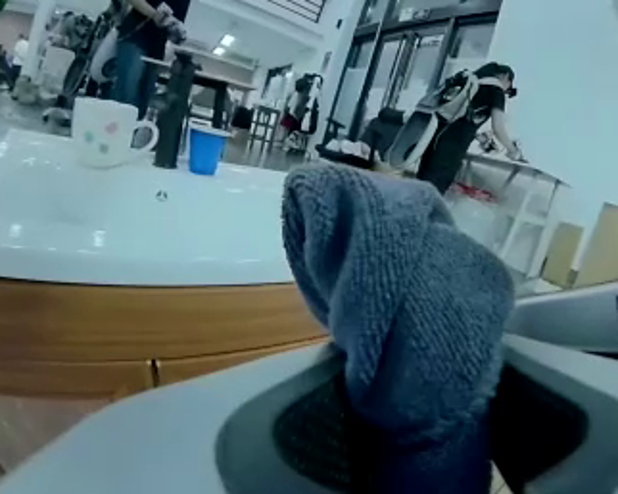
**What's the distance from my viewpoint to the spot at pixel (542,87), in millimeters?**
1575 millimeters

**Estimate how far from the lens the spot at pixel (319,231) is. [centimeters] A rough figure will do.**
8 centimeters

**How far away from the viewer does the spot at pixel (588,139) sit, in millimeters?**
1334 millimeters

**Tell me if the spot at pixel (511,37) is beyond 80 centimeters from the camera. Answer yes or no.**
yes

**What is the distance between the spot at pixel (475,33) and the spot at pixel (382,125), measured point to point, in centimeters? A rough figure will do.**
177 centimeters

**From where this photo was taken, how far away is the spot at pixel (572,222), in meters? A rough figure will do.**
1.51 meters

